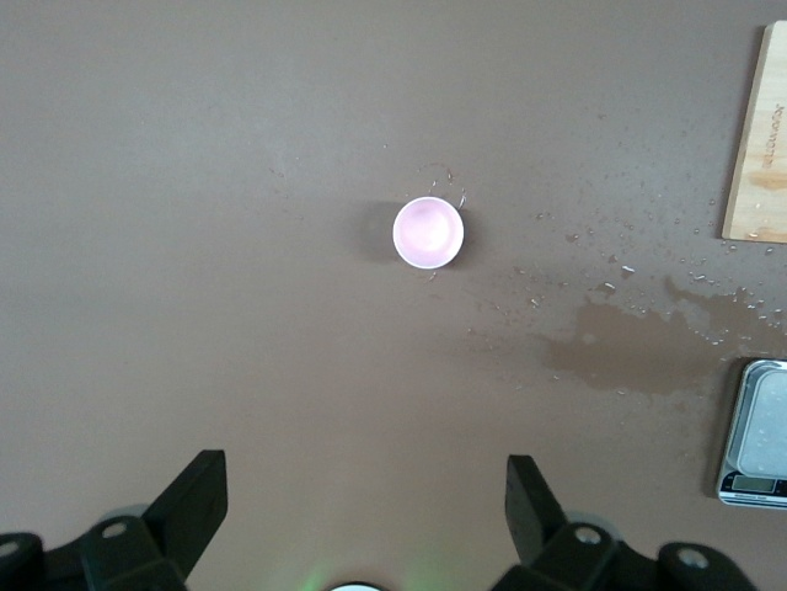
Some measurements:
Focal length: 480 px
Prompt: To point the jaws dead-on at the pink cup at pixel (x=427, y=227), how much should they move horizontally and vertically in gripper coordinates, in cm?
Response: right by 4.4, then up by 11.2

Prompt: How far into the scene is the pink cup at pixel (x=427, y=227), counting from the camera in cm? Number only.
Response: 54.1

